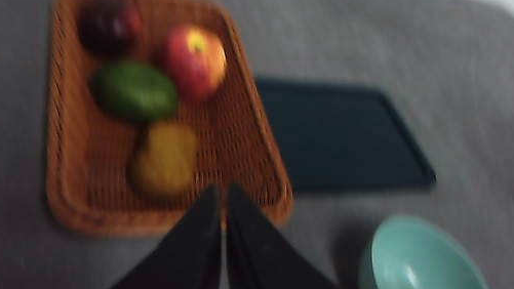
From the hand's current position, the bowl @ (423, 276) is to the right.
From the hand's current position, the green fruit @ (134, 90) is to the left.
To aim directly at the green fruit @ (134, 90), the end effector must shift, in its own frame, down.
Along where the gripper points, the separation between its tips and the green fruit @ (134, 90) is 28.5 centimeters.
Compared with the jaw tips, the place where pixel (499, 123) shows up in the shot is higher.
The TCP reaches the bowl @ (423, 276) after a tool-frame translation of 19.0 centimeters right, 25.9 centimeters down and 25.4 centimeters forward.
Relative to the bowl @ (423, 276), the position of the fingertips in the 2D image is higher.
